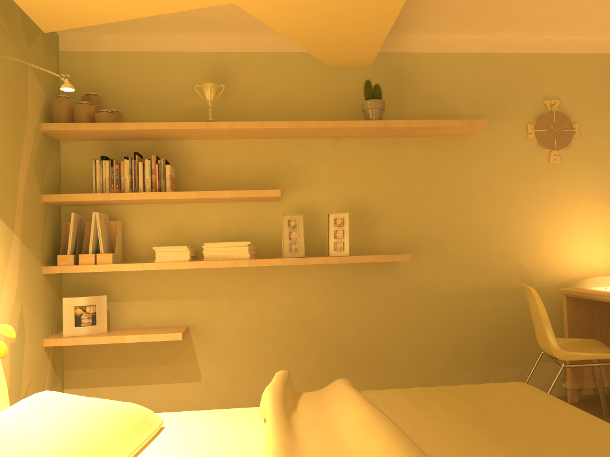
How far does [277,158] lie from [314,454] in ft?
7.05

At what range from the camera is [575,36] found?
3.55m

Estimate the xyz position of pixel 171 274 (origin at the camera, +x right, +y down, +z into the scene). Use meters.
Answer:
(-0.83, 0.29, 3.28)

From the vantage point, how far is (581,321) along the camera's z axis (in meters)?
3.34

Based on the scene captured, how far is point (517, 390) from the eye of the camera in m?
2.14

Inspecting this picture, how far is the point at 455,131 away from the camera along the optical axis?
334 cm

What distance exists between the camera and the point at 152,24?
3.17 metres

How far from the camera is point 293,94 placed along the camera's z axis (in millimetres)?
3399

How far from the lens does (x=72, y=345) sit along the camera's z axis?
3.20 m

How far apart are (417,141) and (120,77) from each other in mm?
1932

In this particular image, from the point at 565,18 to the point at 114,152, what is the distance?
291 cm

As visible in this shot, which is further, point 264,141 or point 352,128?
point 264,141

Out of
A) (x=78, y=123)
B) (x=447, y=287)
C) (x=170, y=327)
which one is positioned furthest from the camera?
(x=447, y=287)

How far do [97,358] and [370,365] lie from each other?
1688mm

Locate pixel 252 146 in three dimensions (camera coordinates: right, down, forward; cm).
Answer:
(-34, -52, 336)

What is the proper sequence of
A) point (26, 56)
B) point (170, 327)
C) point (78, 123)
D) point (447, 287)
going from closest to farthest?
point (26, 56), point (78, 123), point (170, 327), point (447, 287)

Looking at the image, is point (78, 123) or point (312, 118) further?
point (312, 118)

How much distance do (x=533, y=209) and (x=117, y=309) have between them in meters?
2.76

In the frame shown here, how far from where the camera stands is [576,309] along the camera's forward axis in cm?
334

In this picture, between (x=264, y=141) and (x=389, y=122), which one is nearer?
(x=389, y=122)

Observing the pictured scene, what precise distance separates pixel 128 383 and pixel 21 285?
0.94 metres

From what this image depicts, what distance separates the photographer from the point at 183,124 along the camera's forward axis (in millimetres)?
3026

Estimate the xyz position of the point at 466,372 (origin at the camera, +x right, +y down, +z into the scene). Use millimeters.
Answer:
(1045, 933, 3428)
